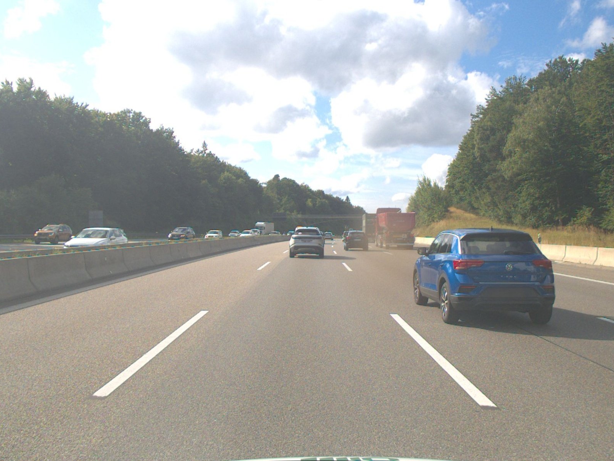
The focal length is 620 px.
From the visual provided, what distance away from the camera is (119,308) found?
473 inches

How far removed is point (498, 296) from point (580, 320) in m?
3.01

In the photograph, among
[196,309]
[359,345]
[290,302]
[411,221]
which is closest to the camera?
[359,345]

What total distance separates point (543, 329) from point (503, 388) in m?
4.06

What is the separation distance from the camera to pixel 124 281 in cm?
1815

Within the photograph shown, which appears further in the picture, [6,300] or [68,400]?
[6,300]

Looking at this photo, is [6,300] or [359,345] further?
[6,300]

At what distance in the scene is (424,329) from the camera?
963 centimetres

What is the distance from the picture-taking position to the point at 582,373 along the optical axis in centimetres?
666

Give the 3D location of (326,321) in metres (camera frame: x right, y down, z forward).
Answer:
(0.33, 1.47, 10.46)

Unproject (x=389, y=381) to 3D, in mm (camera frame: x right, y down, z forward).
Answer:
(842, 1465, 6298)

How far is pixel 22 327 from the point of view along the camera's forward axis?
9674mm

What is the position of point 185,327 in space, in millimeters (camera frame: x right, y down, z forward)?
(-1897, 1447, 9690)

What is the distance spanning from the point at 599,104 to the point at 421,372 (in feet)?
230

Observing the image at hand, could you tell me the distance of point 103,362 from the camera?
709cm

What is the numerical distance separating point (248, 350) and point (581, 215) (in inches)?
2680

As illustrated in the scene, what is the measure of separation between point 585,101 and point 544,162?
324 inches

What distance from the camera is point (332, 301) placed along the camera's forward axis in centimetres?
1338

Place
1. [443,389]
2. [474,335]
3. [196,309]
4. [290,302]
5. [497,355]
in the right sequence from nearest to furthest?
[443,389] → [497,355] → [474,335] → [196,309] → [290,302]

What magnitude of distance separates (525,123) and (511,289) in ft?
231

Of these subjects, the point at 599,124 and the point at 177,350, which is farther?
the point at 599,124

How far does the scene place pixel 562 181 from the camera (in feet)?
242

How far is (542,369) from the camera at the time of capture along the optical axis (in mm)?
6932
